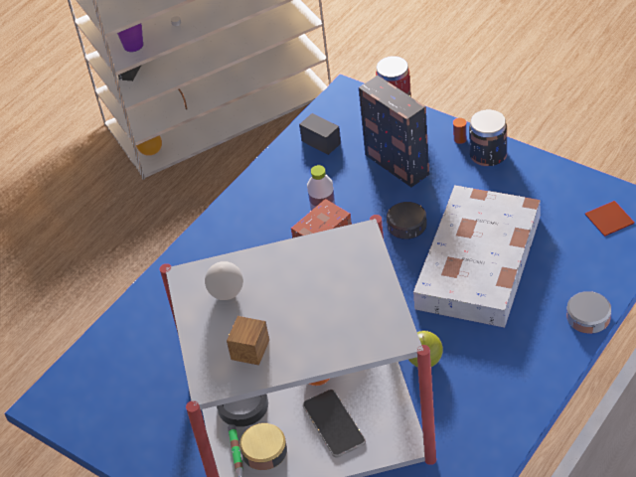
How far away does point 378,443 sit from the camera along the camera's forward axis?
2.387m

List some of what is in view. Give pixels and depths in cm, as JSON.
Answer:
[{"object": "marker", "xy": [236, 449], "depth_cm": 239.1}, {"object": "can", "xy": [263, 446], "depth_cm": 236.6}]

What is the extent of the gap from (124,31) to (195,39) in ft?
0.702

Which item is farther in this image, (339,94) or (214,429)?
(339,94)

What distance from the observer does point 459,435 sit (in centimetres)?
239.8

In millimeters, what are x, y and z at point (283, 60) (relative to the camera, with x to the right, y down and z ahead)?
(-110, -573, 4155)

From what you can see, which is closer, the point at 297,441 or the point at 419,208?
the point at 297,441

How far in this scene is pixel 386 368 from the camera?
2504 mm

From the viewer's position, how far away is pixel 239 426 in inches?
96.19

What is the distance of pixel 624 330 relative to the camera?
3.469 meters

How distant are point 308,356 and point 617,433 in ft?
1.679

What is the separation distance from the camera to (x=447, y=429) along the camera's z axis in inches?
94.88

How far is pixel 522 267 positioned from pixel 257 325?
727 millimetres

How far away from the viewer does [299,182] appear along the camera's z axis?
2.899 m

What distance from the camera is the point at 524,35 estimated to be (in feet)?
14.294

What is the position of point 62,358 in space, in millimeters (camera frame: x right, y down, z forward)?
(-518, 243, 2621)

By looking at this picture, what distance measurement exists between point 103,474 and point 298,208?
751 millimetres
